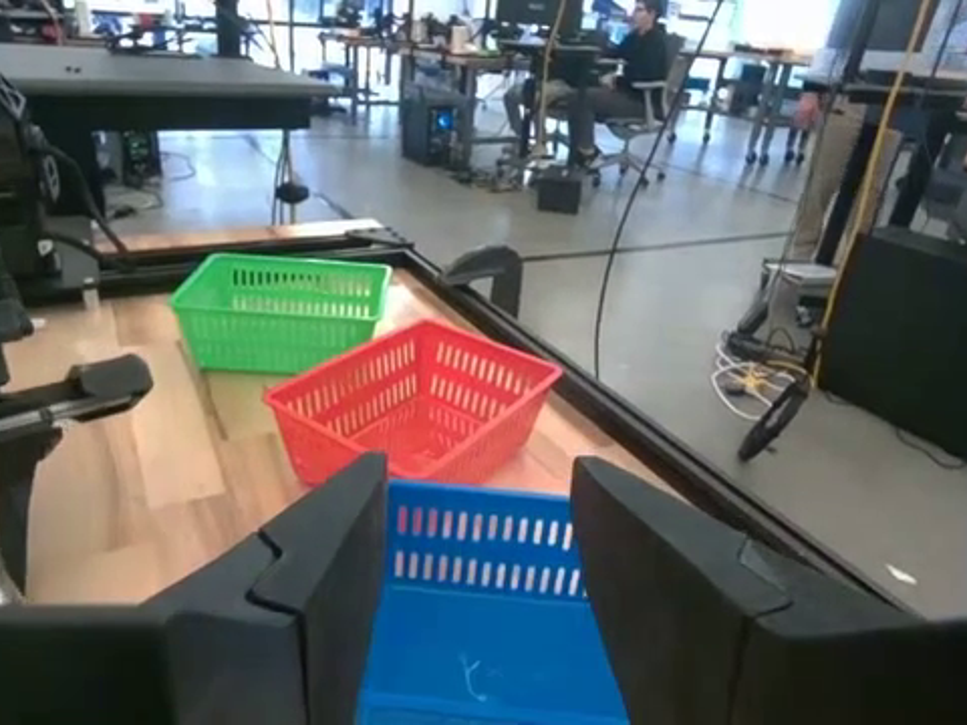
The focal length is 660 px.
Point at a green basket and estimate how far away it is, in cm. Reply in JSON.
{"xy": [272, 313], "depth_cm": 46.2}
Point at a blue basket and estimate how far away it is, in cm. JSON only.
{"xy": [488, 655], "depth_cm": 28.4}
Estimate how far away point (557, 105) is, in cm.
416.6
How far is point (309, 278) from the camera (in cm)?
55.6
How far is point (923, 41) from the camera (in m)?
2.360
